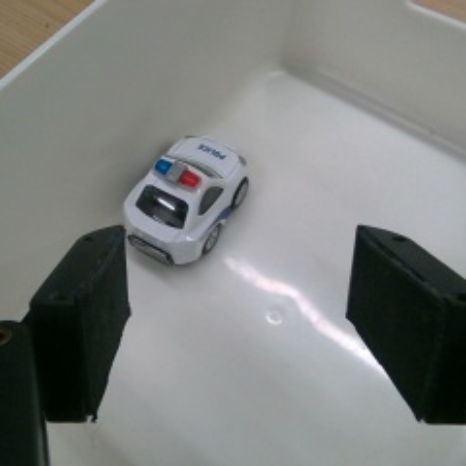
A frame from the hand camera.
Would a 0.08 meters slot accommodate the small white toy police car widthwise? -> yep
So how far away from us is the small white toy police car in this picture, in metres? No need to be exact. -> 0.18 meters
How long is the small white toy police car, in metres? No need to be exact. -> 0.06 meters
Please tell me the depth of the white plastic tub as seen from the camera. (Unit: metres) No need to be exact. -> 0.21 meters
